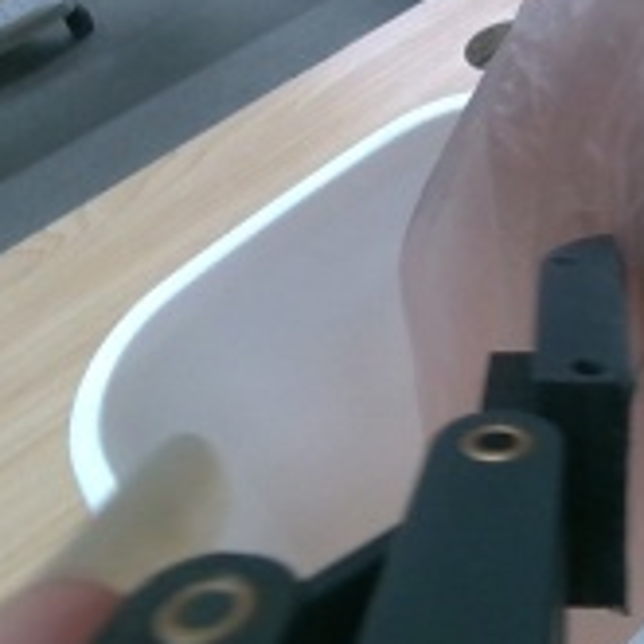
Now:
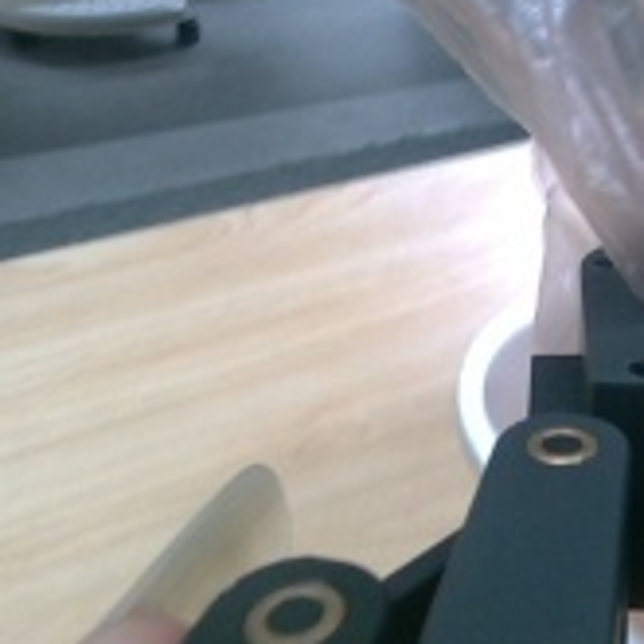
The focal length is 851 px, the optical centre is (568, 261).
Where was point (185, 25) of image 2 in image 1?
[73, 16]
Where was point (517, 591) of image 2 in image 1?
on the gripper
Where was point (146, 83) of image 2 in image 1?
[57, 89]
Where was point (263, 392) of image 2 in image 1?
hidden
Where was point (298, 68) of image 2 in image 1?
[200, 21]
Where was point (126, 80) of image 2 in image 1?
[36, 91]
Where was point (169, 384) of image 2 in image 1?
[25, 426]
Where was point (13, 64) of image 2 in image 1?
out of view
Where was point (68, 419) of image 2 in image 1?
out of view
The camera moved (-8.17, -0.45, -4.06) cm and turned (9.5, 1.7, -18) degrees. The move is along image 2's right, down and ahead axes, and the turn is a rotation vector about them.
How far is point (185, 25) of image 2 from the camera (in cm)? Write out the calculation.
Match in image 1: (73, 16)
Lens distortion: small
With the camera's turn undone = (73, 16) rotated by (-9.5, -1.7, 18) degrees = (139, 20)
Parallax in x = 139 - 185 = -46 px
Pixels from centre = 139 - 568 = -429 px
Depth = (focal length * move right - pixels from centre * move ahead) / parallax = (851 * (-8.17) - (-429) * (-4.06)) / (-46) = (-6952.67 - 1741.74) / (-46) = -8694.41 / (-46) = 189.0 cm
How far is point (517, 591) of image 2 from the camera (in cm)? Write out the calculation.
Match in image 1: it moves with the camera, so can't triangulate
Depth by eye: about 5.5 cm
